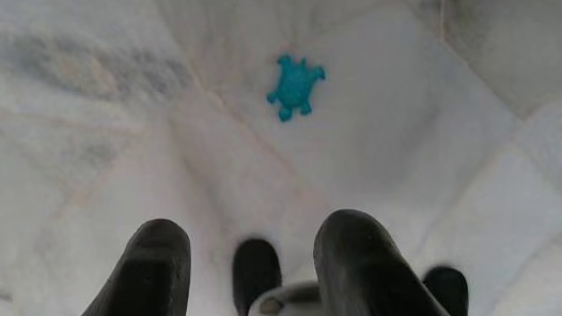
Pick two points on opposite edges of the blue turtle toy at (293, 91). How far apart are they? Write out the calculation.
Physical size ~ 9.1 cm
Edge pixels: (285, 120), (304, 59)
Apparent size = sqrt((304 - 285)**2 + (120 - 59)**2) = 64 px
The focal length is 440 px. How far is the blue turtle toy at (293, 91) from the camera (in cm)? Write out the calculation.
Depth = focal length * physical size / apparent size = 440 * 9.1 / 64 = 62.6 cm
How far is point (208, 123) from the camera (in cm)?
63.9
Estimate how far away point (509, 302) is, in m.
0.649
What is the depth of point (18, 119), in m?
0.643
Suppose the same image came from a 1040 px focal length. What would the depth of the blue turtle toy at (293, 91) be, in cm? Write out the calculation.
Depth = focal length * physical size / apparent size = 1040 * 9.1 / 64 = 147.9 cm
